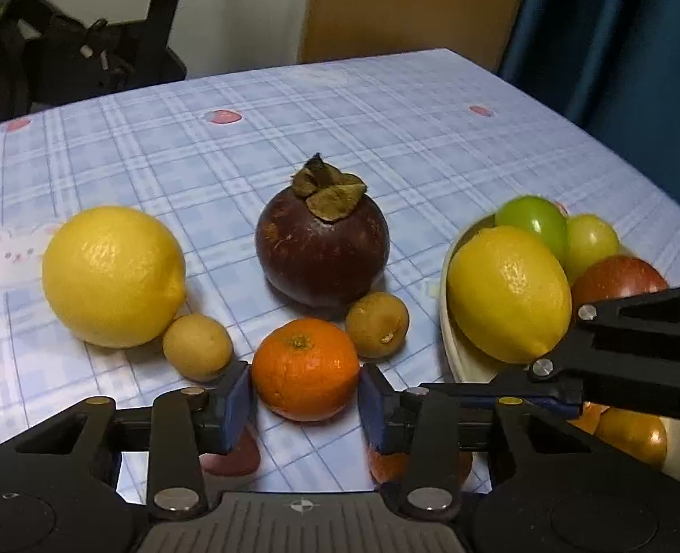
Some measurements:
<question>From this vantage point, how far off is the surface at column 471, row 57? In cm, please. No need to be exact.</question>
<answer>Approximately 55 cm.</answer>
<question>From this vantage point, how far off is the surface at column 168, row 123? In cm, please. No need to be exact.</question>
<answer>Approximately 26 cm.</answer>
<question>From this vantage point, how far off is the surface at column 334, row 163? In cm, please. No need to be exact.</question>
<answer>Approximately 26 cm.</answer>
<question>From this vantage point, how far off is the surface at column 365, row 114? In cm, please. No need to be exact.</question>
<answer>Approximately 32 cm.</answer>
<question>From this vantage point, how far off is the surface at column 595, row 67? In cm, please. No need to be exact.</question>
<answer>Approximately 46 cm.</answer>
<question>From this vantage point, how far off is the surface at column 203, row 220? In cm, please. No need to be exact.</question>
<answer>Approximately 21 cm.</answer>
